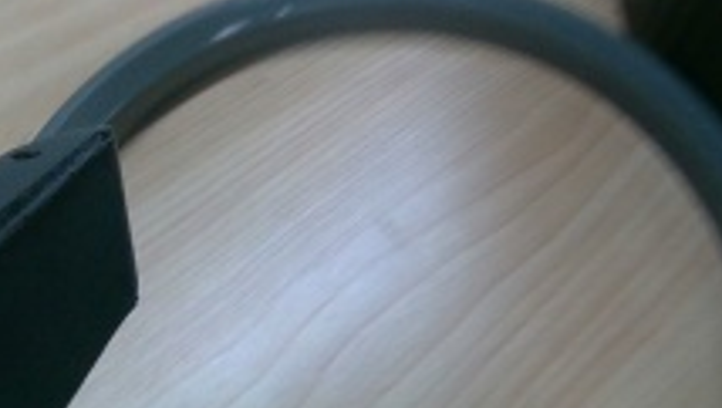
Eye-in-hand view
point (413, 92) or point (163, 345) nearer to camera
Point (163, 345)

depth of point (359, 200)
About 246 mm

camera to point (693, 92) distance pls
About 246 mm

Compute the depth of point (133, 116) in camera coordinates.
About 248 mm

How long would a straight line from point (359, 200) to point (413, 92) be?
About 47 mm

